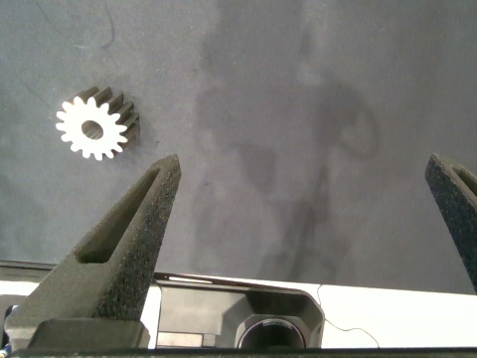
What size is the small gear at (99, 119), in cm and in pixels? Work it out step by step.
True size ≈ 5.4 cm
Opposite edges: (71, 148), (122, 97)
Size in the image = √((122 − 71)² + (148 − 97)²) = 72 px
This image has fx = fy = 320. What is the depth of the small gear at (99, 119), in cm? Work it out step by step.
Distance = focal length × true size ÷ size in the image = 320 × 5.4 ÷ 72 = 24.0 cm
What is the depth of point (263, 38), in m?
0.24
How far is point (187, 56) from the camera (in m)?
0.24
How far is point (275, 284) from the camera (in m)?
0.44
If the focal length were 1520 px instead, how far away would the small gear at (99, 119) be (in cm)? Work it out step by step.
Distance = focal length × true size ÷ size in the image = 1520 × 5.4 ÷ 72 = 114.0 cm
